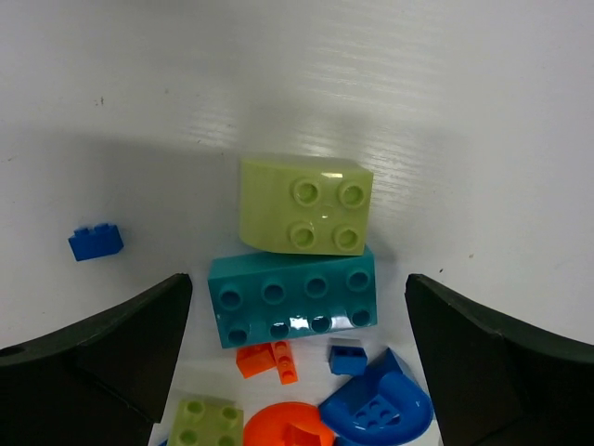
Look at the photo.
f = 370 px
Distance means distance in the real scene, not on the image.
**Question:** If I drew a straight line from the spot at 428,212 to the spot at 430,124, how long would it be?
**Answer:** That's roughly 36 millimetres.

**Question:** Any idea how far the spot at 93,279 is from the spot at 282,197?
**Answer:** About 87 millimetres, straight-line.

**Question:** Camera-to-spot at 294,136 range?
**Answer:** Estimated at 139 millimetres.

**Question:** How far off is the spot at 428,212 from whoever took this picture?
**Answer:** The spot at 428,212 sits about 155 millimetres away.

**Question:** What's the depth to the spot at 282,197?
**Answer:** The camera is 128 millimetres from the spot at 282,197.

